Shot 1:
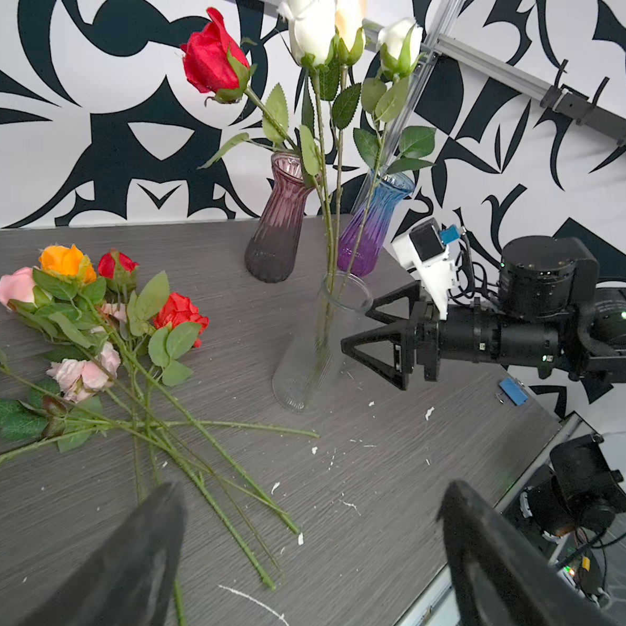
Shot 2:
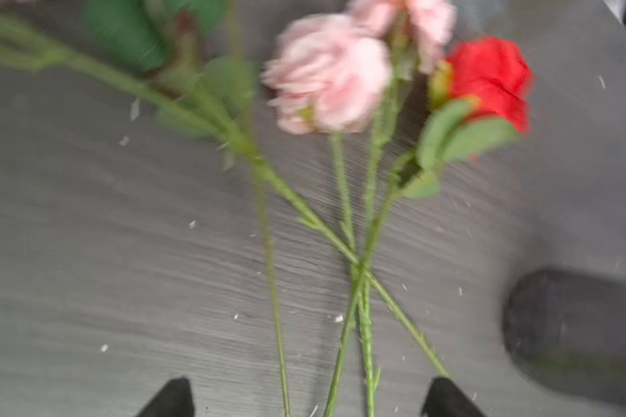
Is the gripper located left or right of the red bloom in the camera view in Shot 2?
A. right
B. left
B. left
